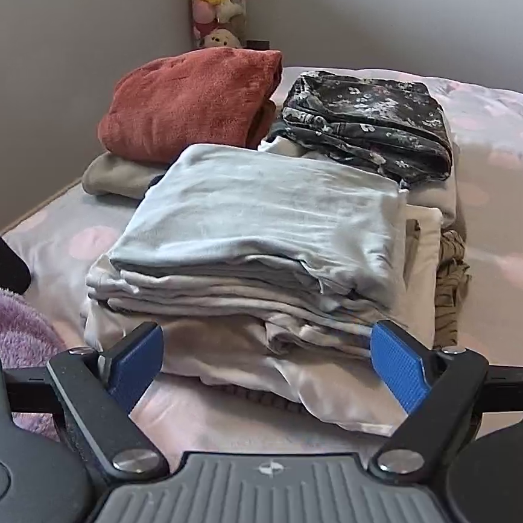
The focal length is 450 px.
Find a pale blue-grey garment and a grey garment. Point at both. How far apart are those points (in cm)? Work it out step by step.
Pale blue-grey garment: pixel (312, 226), depth ≈ 39.7 cm
Grey garment: pixel (111, 175), depth ≈ 63.9 cm
Offset in the image plane ≈ 28.3 cm
Depth offset = 63.9 - 39.7 = 24.2 cm
Total distance = sqrt(offset in the image plane^2 + depth offset^2) = sqrt(28.3^2 + 24.2^2) = 37.2 cm
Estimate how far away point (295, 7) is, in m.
2.042
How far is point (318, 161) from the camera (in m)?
0.488
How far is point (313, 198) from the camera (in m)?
0.441
